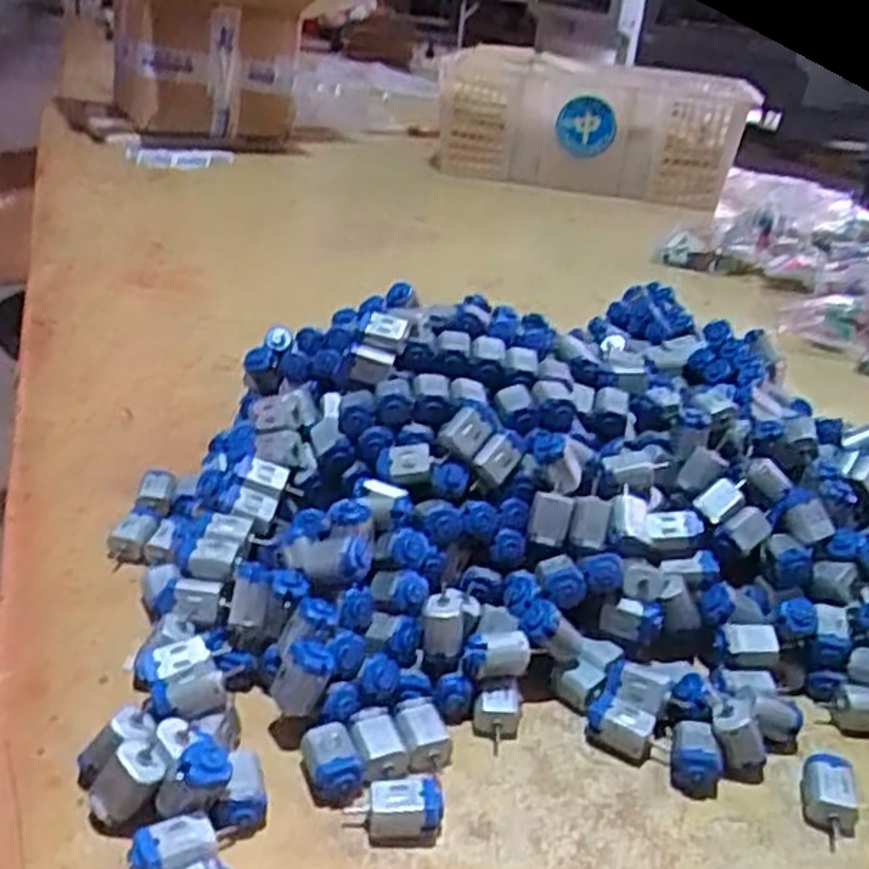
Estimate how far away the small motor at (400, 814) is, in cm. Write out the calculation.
Edge pixels: (343, 810), (444, 810)
Physical size: about 3.8 cm
Size in pixels = 444 - 343 = 101 px
Focal length: about 900 px
Depth = focal length * physical size / size in pixels = 900 * 3.8 / 101 = 33.9 cm
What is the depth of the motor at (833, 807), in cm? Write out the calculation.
Edge pixels: (820, 751), (833, 851)
Physical size: about 4.1 cm
Size in pixels = sqrt((833 - 820)^2 + (851 - 751)^2) = 101 px
Depth = focal length * physical size / size in pixels = 900 * 4.1 / 101 = 36.5 cm
